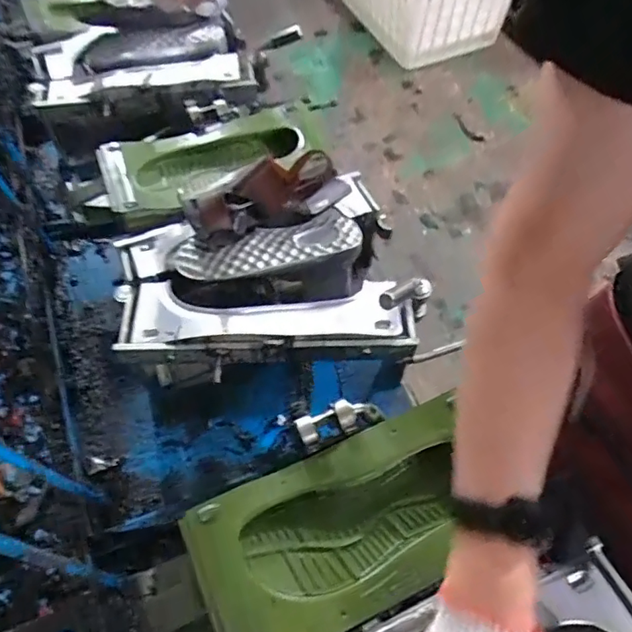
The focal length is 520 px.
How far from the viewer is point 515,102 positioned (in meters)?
2.38

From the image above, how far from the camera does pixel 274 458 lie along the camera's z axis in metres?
0.74

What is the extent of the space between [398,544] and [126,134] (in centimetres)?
94.1

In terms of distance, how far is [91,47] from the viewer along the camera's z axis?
47.01 inches

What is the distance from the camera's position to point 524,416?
421mm

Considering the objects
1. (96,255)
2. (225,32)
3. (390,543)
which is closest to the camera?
(390,543)

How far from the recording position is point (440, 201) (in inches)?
80.11

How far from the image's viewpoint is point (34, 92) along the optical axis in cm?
103.8

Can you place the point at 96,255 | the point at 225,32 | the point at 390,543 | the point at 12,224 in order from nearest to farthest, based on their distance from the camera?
the point at 390,543
the point at 96,255
the point at 225,32
the point at 12,224

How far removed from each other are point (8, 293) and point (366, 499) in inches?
73.95

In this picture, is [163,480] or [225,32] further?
[225,32]

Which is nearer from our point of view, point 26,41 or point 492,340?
point 492,340

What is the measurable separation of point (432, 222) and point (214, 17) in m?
1.10

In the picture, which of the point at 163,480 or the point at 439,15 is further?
the point at 439,15

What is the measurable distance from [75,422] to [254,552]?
1.335 feet

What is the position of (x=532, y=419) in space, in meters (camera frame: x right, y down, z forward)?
(0.170, 0.083, 0.419)

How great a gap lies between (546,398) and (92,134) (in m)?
1.05

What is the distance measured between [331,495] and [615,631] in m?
0.29

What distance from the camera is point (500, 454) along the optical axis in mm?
418

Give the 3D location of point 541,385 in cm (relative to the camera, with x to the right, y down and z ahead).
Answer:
(17.7, 5.6, 42.0)

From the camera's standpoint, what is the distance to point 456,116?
2.42 metres

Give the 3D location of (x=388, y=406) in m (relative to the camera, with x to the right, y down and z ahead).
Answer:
(0.110, 0.140, 0.806)

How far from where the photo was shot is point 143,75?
3.310ft
